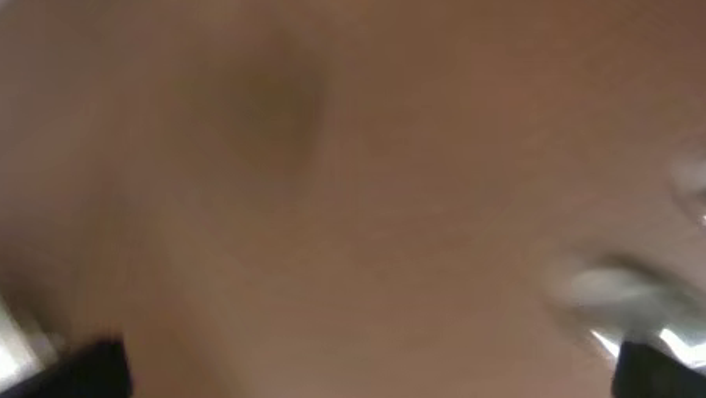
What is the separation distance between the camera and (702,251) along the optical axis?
0.202m

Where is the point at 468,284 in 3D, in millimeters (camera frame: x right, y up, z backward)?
(53, -39, -231)

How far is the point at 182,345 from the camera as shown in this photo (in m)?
0.278

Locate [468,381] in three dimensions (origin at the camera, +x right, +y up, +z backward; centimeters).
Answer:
(5.3, -8.3, -23.3)

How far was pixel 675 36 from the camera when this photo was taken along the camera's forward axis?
0.202m

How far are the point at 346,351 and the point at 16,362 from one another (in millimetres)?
200

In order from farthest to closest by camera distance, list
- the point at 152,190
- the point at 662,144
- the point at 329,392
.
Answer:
the point at 152,190, the point at 329,392, the point at 662,144

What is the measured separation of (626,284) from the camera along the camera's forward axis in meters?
0.211

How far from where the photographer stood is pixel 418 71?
0.770 feet

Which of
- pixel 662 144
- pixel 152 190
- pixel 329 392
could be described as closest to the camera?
pixel 662 144

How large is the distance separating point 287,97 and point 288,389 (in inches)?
5.75

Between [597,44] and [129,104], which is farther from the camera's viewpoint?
[129,104]

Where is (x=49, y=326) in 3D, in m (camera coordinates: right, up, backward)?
(-0.178, -0.075, -0.305)

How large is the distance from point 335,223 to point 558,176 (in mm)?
105

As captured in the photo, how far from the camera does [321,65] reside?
0.816 ft

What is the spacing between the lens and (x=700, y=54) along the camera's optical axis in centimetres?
19.9

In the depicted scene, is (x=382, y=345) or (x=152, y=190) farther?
(x=152, y=190)

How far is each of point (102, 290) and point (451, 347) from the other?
0.644 feet

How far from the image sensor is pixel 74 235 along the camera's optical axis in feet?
0.976

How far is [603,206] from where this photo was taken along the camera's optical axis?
0.213 meters

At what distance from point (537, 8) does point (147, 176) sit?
0.216 meters

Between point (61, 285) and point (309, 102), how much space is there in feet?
0.604
